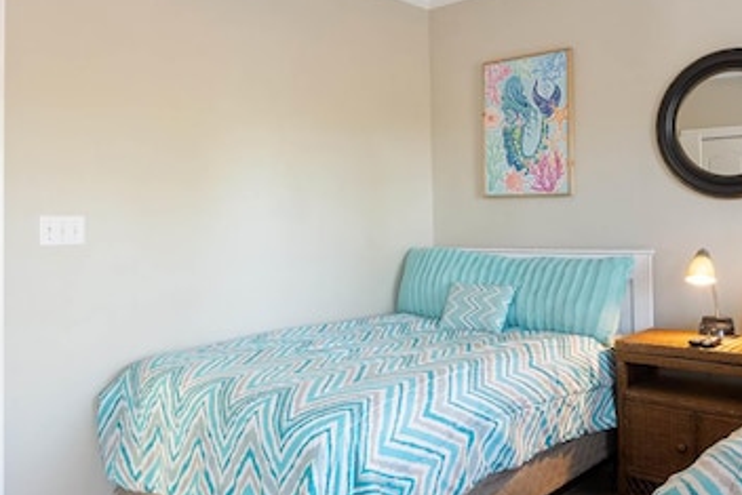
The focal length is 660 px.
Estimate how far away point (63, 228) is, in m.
2.529
